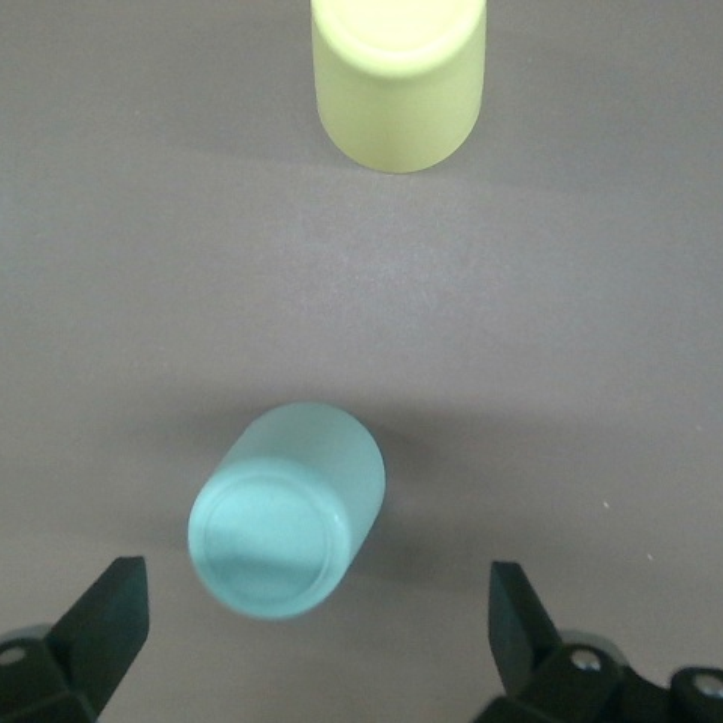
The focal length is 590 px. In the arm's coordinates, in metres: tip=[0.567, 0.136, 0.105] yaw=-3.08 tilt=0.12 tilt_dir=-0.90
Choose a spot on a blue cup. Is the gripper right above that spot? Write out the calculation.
Blue cup: pixel (283, 515)
Where the gripper would land: (335, 542)
Gap right in the image ~ -0.017 m
Gap up in the image ~ 0.009 m
Image right, in the arm's axes = (cos(yaw), sin(yaw)) = (cos(-3.08), sin(-3.08)) = (-0.998, -0.062)
Image up, in the arm's axes = (-sin(yaw), cos(yaw)) = (0.062, -0.998)
Move = gap right * image right + gap up * image up = -0.017 * (-0.998, -0.062) + 0.009 * (0.062, -0.998) = (0.018, -0.008) m
Target = tip + move = (0.567, 0.136) + (0.018, -0.008) = (0.585, 0.128) m
Length of the move = sqrt(0.018**2 + (-0.008)**2) = 0.01970 m
Lined up (within 0.02 m)? 0.01970 < 0.02, so yes
